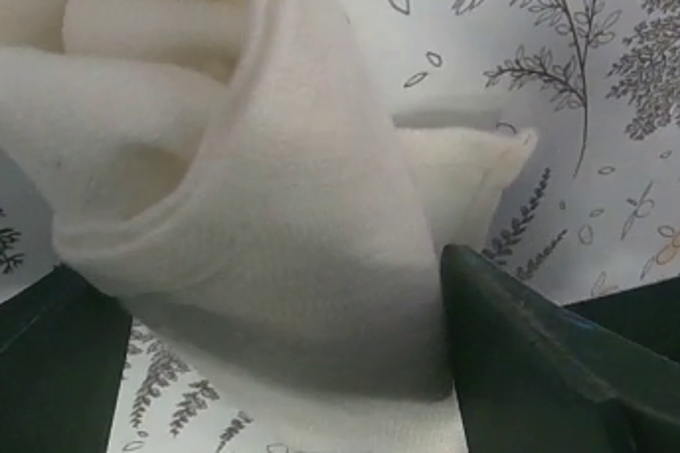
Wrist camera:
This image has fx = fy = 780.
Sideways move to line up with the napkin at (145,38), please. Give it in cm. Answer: left 2 cm
